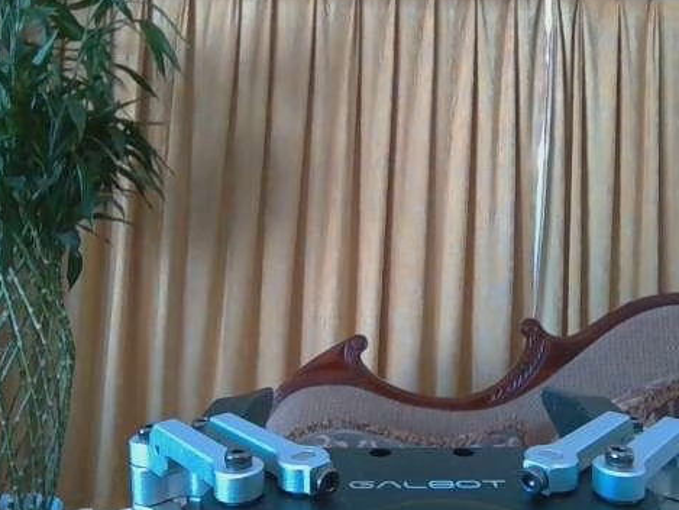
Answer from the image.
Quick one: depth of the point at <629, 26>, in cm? 237.3
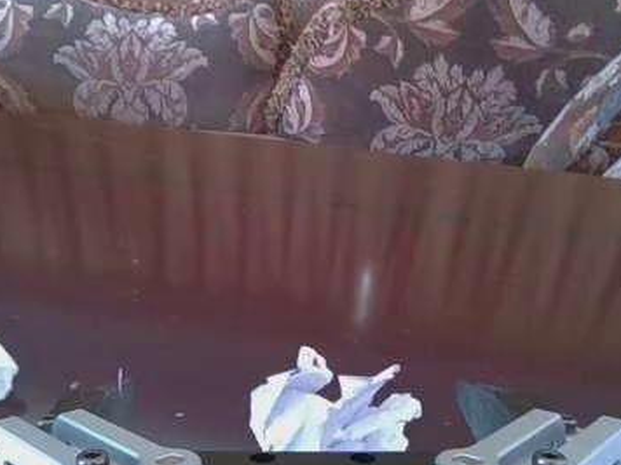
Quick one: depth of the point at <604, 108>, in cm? 94.2
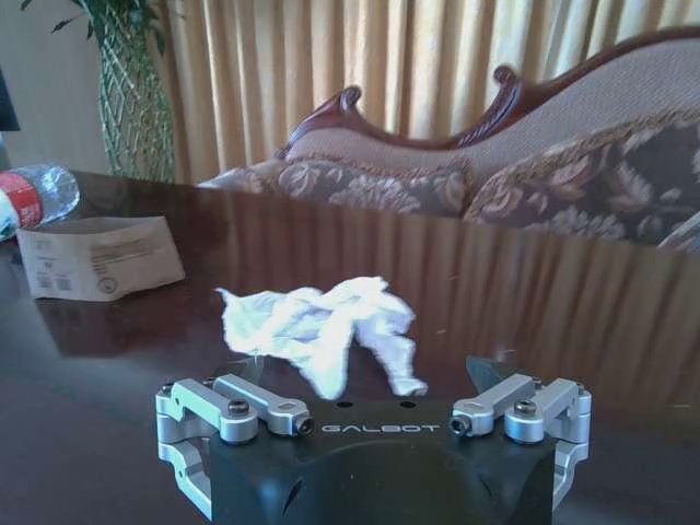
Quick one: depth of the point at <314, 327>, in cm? 26.8
